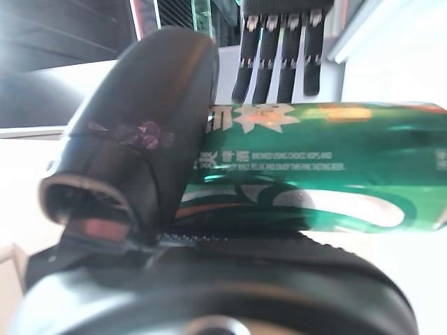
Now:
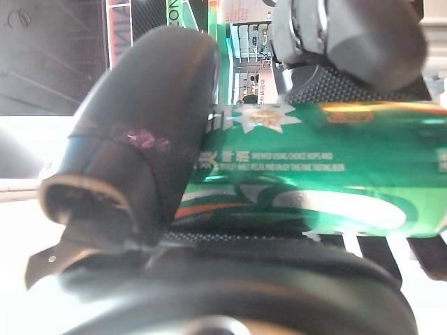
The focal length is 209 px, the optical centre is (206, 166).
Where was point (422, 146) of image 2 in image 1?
moved
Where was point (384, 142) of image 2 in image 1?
moved
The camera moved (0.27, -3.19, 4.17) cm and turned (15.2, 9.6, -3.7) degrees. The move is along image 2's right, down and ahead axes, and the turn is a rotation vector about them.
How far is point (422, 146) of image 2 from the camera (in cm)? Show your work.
Match in image 1: it moved, so can't triangulate
Depth ≈ 6.9 cm
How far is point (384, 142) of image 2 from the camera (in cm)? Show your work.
Match in image 1: it moved, so can't triangulate
Depth ≈ 7.0 cm
